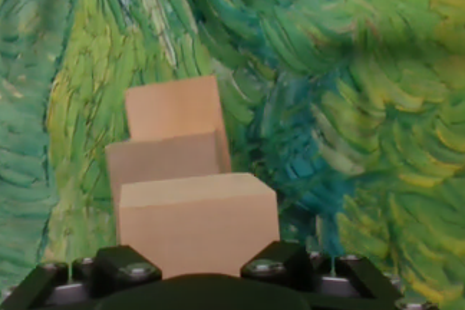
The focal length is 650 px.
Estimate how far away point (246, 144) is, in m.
0.446
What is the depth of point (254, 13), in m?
0.433
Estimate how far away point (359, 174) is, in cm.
43.6
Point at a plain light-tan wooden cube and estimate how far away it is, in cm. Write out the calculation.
Pixel: (171, 108)
Opposite edges: (131, 136), (223, 123)
Apparent span = sqrt((223 - 131)**2 + (136 - 123)**2) = 93 px
Physical span ~ 5.6 cm
Depth = focal length * physical span / apparent span = 650 * 5.6 / 93 = 39.1 cm
